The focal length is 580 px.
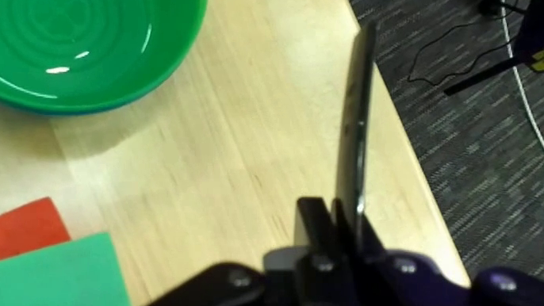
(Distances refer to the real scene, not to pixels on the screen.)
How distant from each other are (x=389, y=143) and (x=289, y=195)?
0.228ft

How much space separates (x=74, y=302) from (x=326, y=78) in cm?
19.6

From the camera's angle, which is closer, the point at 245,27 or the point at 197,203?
the point at 197,203

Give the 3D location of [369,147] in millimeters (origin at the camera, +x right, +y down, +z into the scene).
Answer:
(54, -3, 331)

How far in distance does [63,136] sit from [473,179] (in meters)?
1.533

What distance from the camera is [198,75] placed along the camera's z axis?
305mm

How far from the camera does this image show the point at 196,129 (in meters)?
0.299

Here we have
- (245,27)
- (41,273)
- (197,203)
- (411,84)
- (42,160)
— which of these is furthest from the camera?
(411,84)

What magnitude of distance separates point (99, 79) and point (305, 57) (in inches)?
4.62

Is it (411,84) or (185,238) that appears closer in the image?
(185,238)

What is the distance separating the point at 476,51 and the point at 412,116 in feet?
1.017

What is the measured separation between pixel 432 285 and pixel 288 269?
31 mm

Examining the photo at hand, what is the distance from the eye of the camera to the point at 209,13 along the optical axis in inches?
12.41

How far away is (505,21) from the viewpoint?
5.958ft

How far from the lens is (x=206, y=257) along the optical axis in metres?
0.286

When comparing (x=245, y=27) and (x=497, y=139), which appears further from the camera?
(x=497, y=139)

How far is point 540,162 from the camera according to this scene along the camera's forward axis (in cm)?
175.8

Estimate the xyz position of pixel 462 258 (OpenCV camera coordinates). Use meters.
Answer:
(0.508, 0.283, 1.592)

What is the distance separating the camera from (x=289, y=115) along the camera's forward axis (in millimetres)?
318

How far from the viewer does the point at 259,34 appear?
1.060 feet

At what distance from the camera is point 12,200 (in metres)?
0.260

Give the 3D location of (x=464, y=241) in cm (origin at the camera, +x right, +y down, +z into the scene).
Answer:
(51.5, 24.0, 160.5)

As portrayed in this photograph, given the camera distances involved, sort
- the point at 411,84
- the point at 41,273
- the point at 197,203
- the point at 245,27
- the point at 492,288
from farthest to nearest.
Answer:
the point at 411,84 > the point at 245,27 > the point at 197,203 > the point at 41,273 > the point at 492,288
